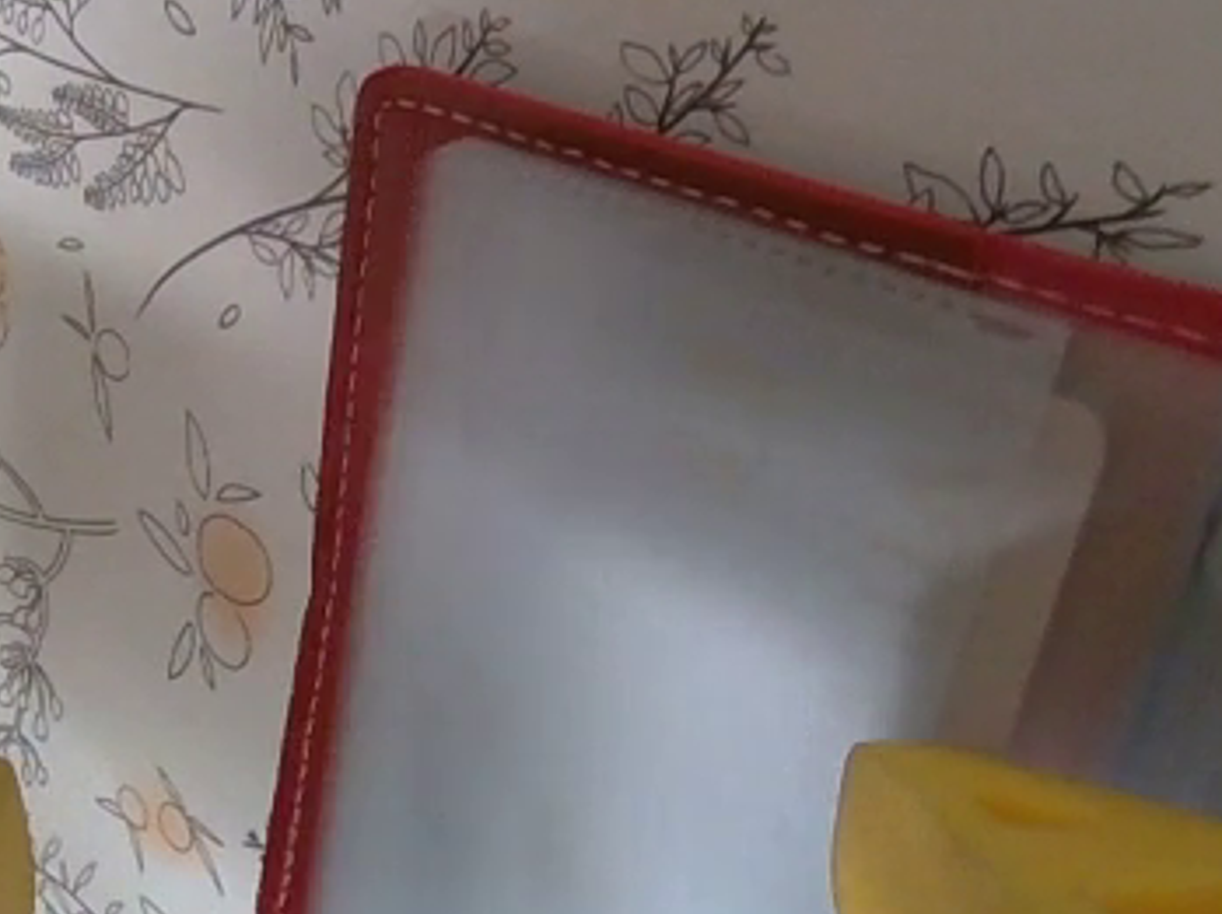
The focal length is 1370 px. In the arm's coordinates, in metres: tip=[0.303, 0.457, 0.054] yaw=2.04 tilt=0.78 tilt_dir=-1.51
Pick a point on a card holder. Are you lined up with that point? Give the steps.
Card holder: pixel (730, 467)
Spot straight below the gripper: (663, 672)
Error right in the picture ~ 0.006 m
Error up in the picture ~ 0.019 m
Picture right, in the arm's axes = (cos(yaw), sin(yaw)) = (cos(2.04), sin(2.04)) = (-0.452, 0.892)
Picture up, in the arm's axes = (-sin(yaw), cos(yaw)) = (-0.892, -0.452)
Move = error right * picture right + error up * picture up = 0.006 * (-0.452, 0.892) + 0.019 * (-0.892, -0.452) = (-0.020, -0.003) m
Target = tip + move = (0.303, 0.457) + (-0.020, -0.003) = (0.283, 0.454) m
Distance to move = sqrt((-0.020)**2 + (-0.003)**2) = 0.02022 m
Lined up (within 0.02 m)? 0.02022 >= 0.02, so no
